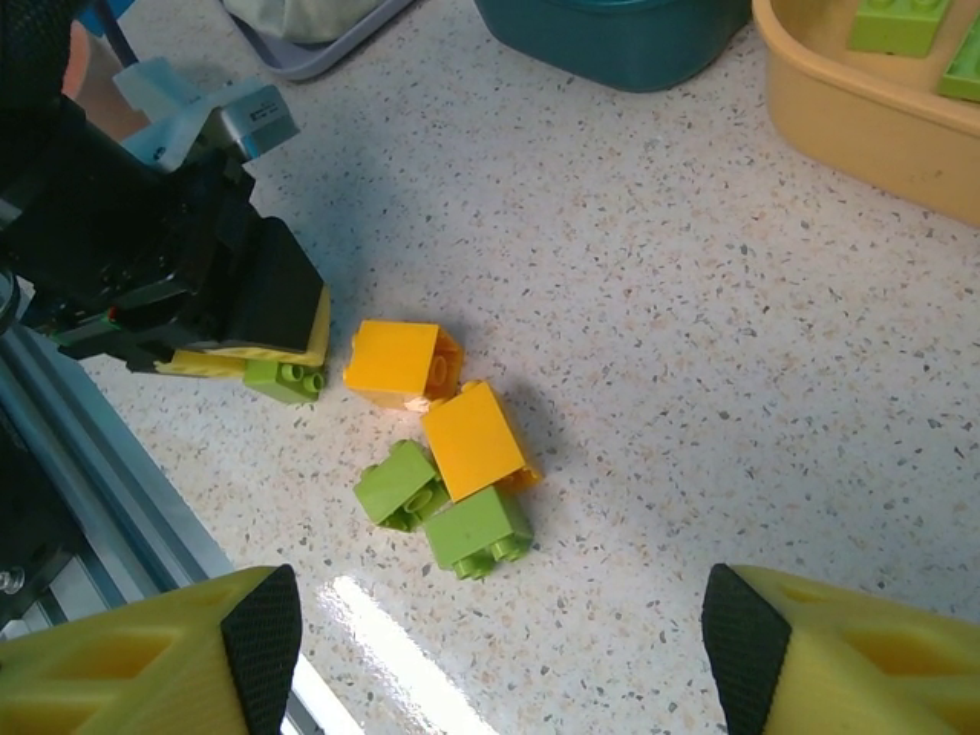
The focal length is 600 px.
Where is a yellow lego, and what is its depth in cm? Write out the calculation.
Location: (478, 452)
Opposite edges: (448, 401), (496, 486)
Apparent span = sqrt((496 - 448)^2 + (486 - 401)^2) = 98 px
Real span: about 3.9 cm
Depth = focal length * real span / apparent span = 600 * 3.9 / 98 = 23.9 cm
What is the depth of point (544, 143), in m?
0.31
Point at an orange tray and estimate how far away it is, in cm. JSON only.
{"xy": [862, 114], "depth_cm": 20.7}
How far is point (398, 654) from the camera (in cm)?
24.3
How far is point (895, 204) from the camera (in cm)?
24.3
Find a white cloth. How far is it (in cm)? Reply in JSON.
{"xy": [314, 29], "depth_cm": 36.4}
